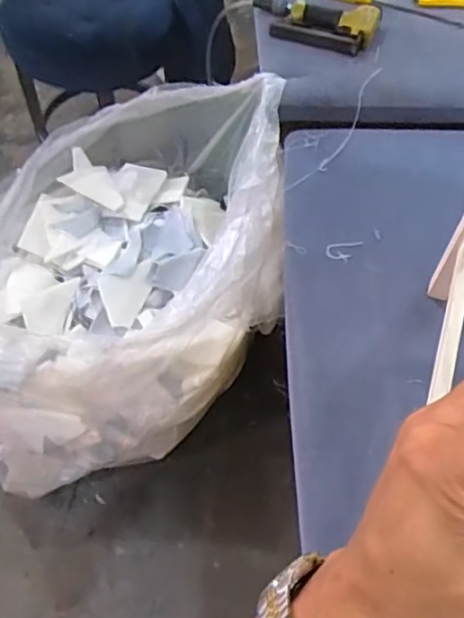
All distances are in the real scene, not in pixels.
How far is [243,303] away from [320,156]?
31.5cm

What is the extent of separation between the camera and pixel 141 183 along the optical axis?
1480mm

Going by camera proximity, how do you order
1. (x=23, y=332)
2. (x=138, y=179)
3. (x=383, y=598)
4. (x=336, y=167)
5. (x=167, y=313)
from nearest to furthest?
(x=383, y=598), (x=336, y=167), (x=167, y=313), (x=23, y=332), (x=138, y=179)

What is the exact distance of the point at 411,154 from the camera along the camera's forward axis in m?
1.05

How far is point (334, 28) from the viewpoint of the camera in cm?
117.2

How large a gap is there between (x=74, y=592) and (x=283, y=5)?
1398mm

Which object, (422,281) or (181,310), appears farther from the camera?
(181,310)

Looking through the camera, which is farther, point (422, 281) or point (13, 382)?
point (13, 382)

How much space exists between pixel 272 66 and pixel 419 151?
1.102 ft

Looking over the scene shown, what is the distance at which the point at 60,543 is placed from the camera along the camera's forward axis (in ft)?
4.75

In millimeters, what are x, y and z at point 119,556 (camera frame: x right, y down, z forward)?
(-277, 610, 1397)

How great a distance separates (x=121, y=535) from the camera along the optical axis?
4.869 feet

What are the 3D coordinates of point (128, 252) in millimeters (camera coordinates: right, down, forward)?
(-233, -124, 1335)

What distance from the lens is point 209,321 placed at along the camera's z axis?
1.15m

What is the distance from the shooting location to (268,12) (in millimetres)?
1240

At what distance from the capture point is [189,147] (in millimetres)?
1468

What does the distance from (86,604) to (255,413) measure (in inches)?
24.21

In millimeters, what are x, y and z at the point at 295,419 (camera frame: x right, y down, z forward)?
(89, 157, 802)

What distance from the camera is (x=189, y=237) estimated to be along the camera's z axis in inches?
53.33

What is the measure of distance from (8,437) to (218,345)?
0.55 meters

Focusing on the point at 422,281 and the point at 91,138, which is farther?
the point at 91,138

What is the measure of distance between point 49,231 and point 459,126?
0.97 metres

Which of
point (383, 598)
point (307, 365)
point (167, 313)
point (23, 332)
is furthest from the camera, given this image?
point (23, 332)
